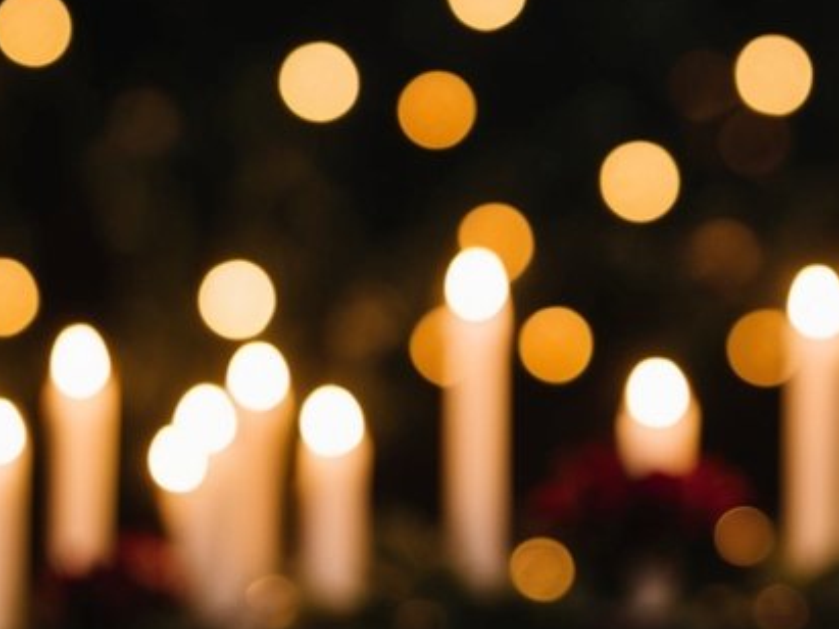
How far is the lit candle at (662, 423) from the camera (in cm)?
297.7
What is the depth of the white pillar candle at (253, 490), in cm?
302.0
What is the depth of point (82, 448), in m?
3.08
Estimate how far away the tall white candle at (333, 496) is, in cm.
291.6
